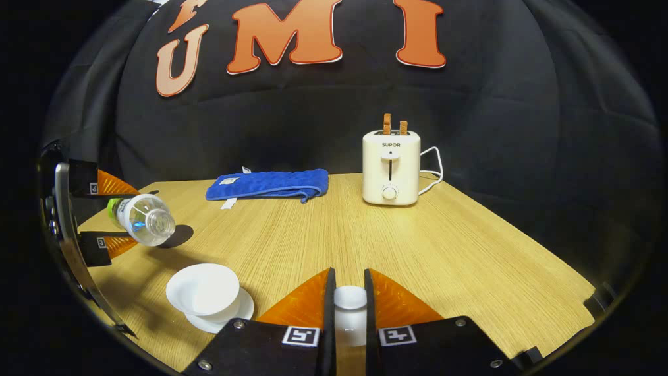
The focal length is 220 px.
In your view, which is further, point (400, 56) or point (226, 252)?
point (400, 56)

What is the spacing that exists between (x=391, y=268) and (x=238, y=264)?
226 mm

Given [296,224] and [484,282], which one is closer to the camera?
[484,282]

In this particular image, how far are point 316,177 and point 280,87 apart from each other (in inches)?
13.40

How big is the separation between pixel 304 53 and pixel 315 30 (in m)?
0.100

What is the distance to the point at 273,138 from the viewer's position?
0.653 m

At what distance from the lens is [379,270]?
264mm

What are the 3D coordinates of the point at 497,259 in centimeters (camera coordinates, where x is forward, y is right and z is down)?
(23.1, 24.5, 12.8)

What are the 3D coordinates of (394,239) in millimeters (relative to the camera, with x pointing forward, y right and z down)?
(338, 101, 100)

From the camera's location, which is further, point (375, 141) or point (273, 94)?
point (273, 94)

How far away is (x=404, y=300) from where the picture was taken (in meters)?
0.100

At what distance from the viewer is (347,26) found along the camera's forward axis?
18.36 inches

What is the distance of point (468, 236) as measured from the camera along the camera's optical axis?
308 millimetres

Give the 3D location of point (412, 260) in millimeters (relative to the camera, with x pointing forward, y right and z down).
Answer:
(275, 112, 121)

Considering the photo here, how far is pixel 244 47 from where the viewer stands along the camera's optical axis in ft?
1.635

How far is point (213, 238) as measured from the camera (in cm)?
35.1

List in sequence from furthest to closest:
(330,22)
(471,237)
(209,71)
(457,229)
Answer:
(209,71) → (330,22) → (457,229) → (471,237)

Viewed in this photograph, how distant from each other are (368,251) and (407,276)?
0.270 feet

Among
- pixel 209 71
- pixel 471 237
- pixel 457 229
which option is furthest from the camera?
pixel 209 71

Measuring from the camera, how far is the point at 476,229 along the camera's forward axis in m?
0.324

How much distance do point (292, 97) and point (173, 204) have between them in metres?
0.525

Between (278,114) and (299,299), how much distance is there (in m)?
0.628

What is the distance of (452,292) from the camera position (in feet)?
0.648
